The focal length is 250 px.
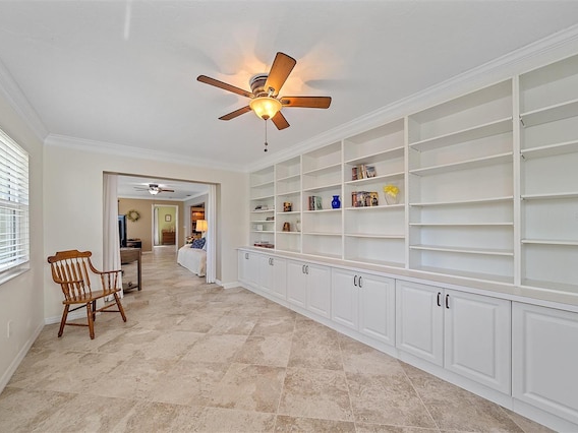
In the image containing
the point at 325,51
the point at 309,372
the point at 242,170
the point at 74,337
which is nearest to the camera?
the point at 325,51

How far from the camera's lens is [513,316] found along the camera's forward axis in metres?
1.66

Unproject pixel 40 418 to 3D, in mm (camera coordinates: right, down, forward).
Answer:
(-1644, 1334, 1621)

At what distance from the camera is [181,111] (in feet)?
8.48

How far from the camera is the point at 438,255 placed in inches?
99.2

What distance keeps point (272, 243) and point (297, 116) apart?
282 centimetres

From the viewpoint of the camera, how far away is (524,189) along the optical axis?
6.21 ft

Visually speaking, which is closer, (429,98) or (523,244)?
(523,244)

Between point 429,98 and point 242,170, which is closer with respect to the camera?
point 429,98

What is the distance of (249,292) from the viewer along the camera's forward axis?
455cm

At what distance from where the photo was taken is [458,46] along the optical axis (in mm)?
1696

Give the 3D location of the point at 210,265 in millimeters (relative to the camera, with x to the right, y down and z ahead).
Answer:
(-1664, 1040, 5199)

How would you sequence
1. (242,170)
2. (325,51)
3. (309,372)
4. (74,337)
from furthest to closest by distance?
(242,170)
(74,337)
(309,372)
(325,51)

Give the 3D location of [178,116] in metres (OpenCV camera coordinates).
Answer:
(-1.21, -1.10, 2.71)

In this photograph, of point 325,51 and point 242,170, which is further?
point 242,170

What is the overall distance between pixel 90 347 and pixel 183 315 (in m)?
1.06

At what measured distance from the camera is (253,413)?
66.2 inches

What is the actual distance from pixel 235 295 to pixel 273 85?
3604mm

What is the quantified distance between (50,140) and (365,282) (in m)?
4.32

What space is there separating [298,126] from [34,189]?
126 inches

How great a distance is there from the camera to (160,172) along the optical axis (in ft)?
13.6

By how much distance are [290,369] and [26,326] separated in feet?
8.77

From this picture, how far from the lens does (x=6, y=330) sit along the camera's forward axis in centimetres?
201
